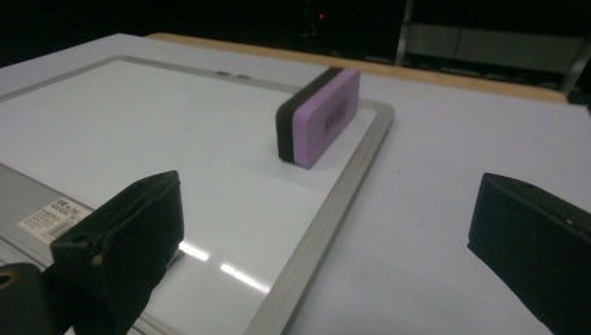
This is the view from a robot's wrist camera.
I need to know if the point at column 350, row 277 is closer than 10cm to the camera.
No

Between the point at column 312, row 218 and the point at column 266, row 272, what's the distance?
5.0cm

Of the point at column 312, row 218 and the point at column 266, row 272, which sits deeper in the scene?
The point at column 312, row 218

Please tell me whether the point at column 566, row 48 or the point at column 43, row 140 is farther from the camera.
The point at column 566, row 48

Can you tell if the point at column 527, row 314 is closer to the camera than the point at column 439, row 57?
Yes

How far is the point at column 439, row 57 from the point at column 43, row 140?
171.1cm

